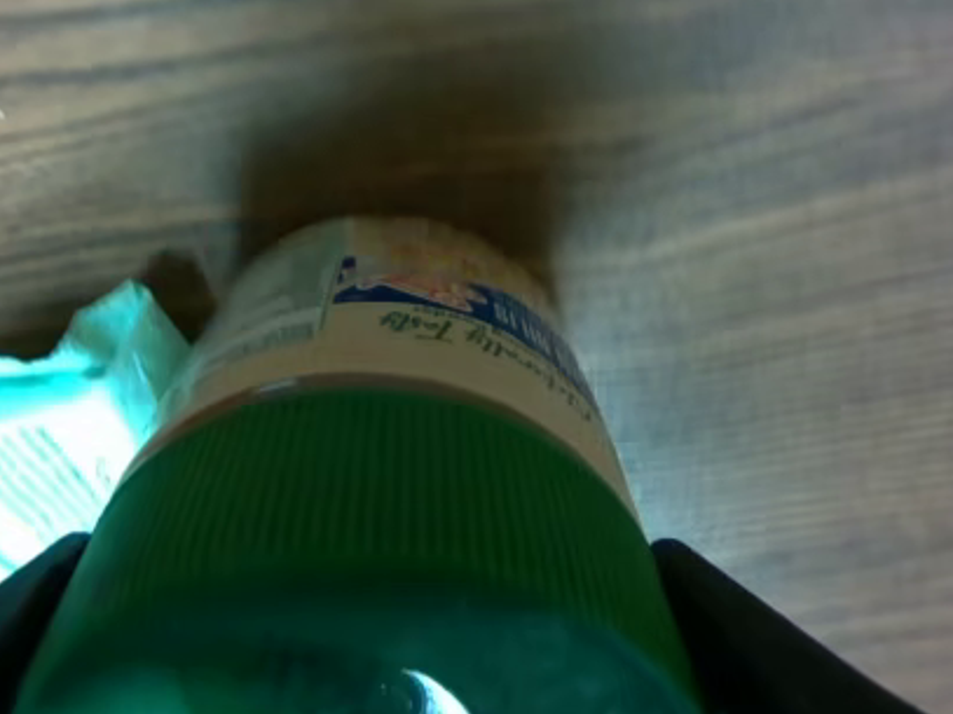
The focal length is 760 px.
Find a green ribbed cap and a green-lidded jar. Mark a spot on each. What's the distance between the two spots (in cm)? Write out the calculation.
Green ribbed cap: at (336, 490), depth: about 7.3 cm
Green-lidded jar: at (368, 560), depth: about 6.6 cm
Gap in the image plane: about 0.5 cm
Depth gap = 7.3 - 6.6 = 0.7 cm
Straight-line distance = sqrt(gap in the image plane^2 + depth gap^2) = sqrt(0.5^2 + 0.7^2) = 0.9 cm
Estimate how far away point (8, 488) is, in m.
0.13
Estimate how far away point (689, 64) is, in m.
0.12
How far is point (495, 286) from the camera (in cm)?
11.7
